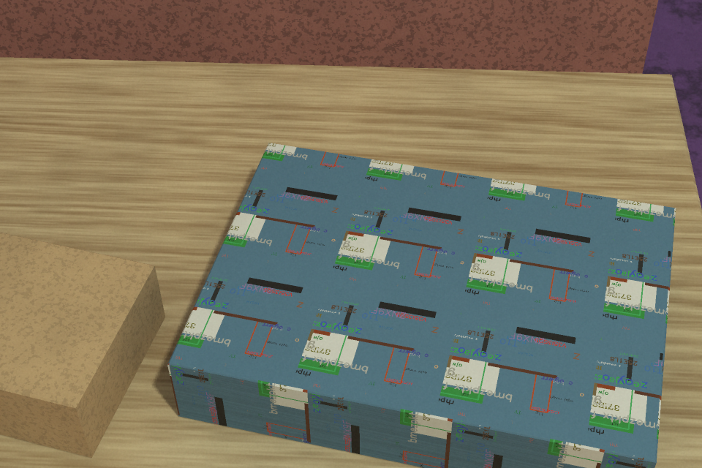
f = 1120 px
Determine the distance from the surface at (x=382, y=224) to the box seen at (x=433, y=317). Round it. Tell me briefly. About 6 centimetres, straight-line.
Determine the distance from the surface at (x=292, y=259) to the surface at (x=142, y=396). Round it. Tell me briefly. About 9 centimetres, straight-line.
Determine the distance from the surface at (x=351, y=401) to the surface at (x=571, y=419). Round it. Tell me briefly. About 9 centimetres, straight-line.
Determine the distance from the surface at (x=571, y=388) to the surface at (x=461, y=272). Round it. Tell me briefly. About 8 centimetres, straight-line.
